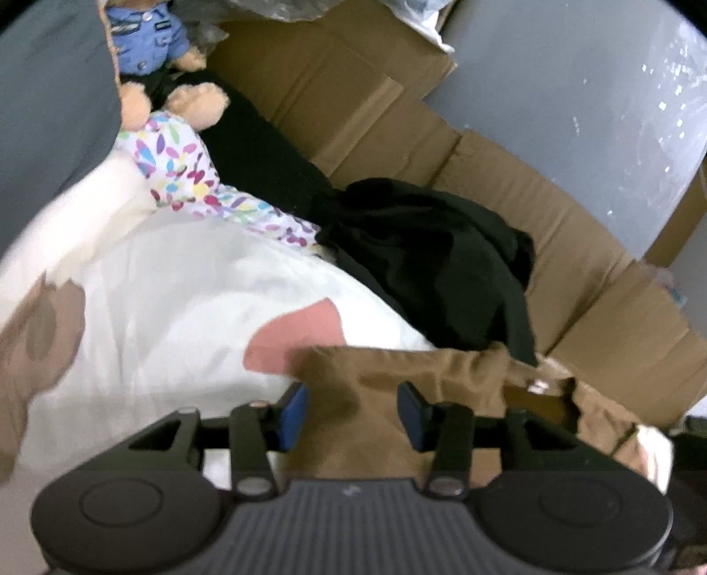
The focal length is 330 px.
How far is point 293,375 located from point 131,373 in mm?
94

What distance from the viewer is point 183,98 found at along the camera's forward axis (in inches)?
10.24

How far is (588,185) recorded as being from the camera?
33.8cm

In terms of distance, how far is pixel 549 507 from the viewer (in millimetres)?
49

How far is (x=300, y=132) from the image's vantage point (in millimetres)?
370

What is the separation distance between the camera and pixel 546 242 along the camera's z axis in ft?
1.24

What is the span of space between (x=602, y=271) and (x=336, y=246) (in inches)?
14.73

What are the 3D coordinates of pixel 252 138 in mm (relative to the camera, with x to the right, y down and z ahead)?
(-120, -205, 339)

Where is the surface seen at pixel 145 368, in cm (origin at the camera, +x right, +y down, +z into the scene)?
(-10.8, 3.0, 14.5)

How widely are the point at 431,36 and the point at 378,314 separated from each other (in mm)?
312

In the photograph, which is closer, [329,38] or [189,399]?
[189,399]

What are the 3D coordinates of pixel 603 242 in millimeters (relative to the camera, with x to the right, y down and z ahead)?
(345, -94, 349)

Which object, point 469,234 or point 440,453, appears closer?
point 440,453

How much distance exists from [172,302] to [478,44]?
17.02 inches

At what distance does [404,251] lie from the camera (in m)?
0.31

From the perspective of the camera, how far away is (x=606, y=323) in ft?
1.27

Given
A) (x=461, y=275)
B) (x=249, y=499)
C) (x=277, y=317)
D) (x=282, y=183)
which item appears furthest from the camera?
(x=282, y=183)

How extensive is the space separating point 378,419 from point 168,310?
14.1cm

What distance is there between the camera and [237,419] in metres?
0.09

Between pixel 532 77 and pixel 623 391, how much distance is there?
0.52 metres

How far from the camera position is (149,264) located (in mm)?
176

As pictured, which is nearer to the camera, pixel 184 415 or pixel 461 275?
pixel 184 415

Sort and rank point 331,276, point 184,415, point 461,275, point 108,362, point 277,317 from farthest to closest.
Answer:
point 461,275 → point 331,276 → point 277,317 → point 108,362 → point 184,415
